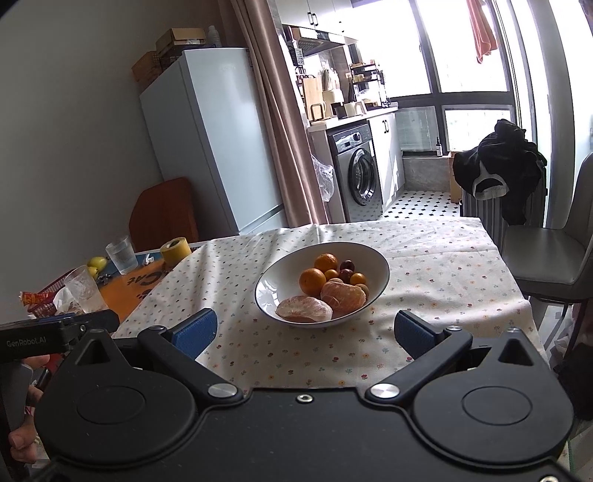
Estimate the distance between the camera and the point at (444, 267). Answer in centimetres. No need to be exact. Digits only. 41
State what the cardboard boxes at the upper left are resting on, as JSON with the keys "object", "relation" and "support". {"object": "cardboard boxes", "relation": "on", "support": "fridge"}
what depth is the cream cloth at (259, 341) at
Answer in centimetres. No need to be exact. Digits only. 37
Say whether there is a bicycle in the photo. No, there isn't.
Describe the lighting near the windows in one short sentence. Bright daylight comes through the windows, leaving them overexposed.
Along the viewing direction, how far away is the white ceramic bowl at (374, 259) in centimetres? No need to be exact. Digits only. 43
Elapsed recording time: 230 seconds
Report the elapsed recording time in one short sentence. The elapsed recording time is 230 seconds.
